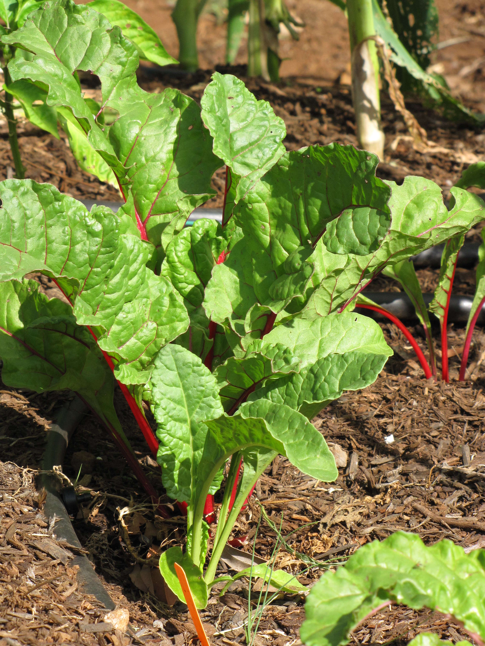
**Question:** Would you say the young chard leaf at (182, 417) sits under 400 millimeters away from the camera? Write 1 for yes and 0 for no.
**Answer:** 0

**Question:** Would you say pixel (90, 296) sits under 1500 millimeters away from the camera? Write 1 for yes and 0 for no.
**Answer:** 1

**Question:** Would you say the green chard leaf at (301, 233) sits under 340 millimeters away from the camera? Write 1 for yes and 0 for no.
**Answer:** 0

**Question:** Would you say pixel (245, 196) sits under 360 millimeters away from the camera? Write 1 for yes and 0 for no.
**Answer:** 0

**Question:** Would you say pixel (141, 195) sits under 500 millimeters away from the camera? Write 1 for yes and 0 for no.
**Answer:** 0

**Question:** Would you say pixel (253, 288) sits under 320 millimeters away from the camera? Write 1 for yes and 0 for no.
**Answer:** 0

